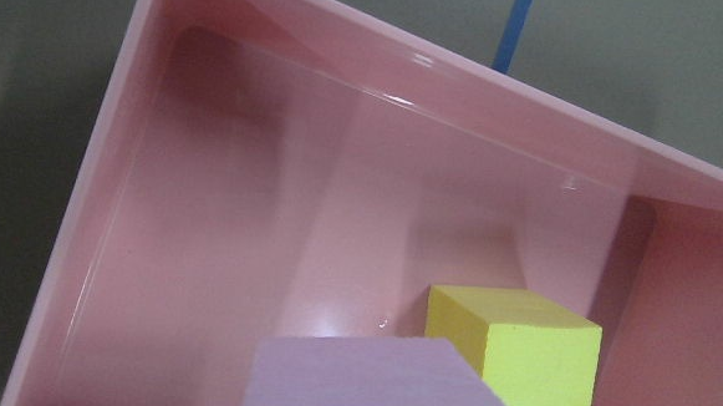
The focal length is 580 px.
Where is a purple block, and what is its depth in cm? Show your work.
Position in the image: (326, 396)
Edge pixels: (245, 396), (495, 396)
Span in the image = 495 - 245 = 250 px
Real span ≈ 5.3 cm
Depth = focal length × real span / span in the image = 580 × 5.3 / 250 = 12.3 cm
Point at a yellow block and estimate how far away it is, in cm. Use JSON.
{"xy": [530, 349], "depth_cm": 26.9}
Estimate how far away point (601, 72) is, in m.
0.334
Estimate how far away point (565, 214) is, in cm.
33.8
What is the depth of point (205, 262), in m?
0.288
